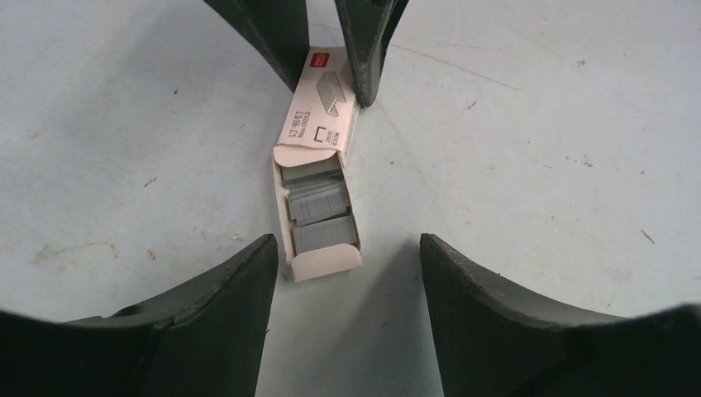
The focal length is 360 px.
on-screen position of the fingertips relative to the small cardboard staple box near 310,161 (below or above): below
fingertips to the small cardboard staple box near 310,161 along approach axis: 3.1 centimeters
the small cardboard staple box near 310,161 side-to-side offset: left: 1.7 centimeters
